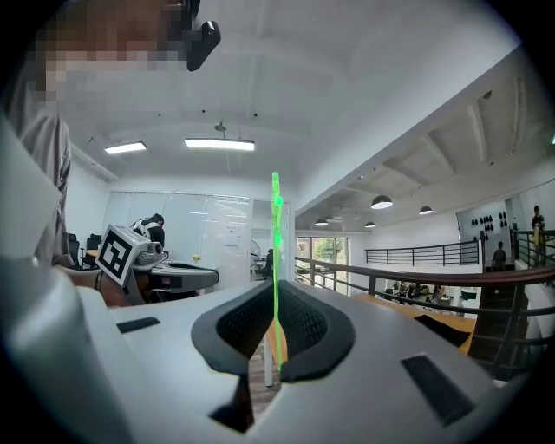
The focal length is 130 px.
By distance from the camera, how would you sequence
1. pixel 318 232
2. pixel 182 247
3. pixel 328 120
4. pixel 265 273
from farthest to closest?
pixel 318 232, pixel 265 273, pixel 182 247, pixel 328 120

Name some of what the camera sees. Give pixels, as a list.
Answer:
- star stick (277, 248)

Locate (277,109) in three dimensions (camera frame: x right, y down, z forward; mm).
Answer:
(-12, -2155, 2139)

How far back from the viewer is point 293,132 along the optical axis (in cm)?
257.5

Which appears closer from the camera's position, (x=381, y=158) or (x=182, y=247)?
(x=381, y=158)

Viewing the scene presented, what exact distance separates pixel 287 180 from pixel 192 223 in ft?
8.516

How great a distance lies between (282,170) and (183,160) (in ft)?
9.034

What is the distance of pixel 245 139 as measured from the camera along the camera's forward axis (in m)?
2.763

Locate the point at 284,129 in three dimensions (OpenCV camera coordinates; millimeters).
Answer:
(120, -1972, 2558)

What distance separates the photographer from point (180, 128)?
7.284 ft

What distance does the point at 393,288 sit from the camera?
7.346 metres

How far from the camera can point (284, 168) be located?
11.461 ft

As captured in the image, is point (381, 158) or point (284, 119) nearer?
point (381, 158)

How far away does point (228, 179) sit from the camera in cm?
311.9

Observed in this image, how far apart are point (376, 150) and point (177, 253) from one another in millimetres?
3931

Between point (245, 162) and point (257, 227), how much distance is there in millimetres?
2050

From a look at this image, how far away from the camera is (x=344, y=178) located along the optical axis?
1.639 metres

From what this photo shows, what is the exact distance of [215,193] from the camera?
2.979 metres
